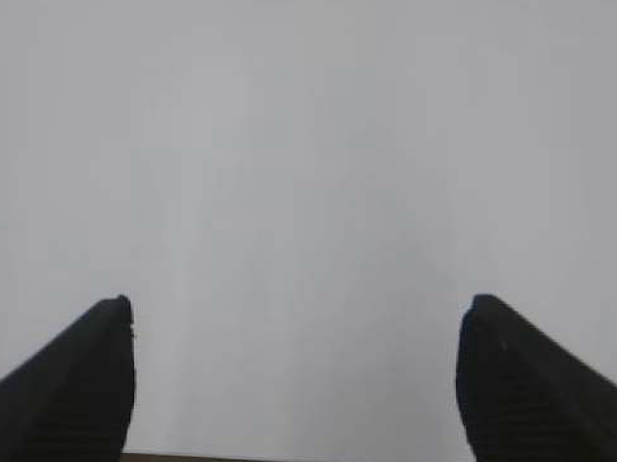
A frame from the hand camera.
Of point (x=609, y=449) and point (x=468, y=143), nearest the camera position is point (x=609, y=449).
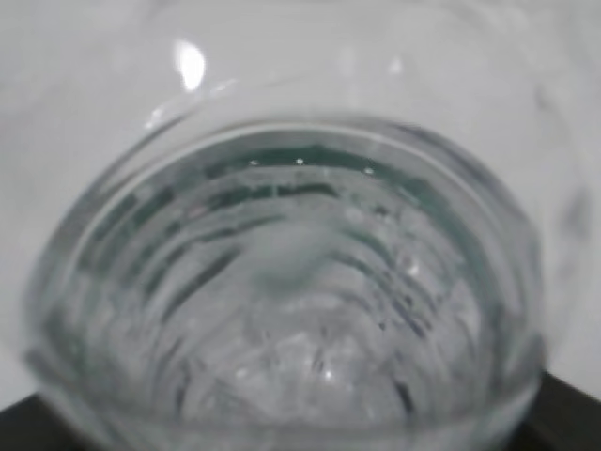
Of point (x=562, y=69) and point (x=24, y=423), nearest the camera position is point (x=24, y=423).
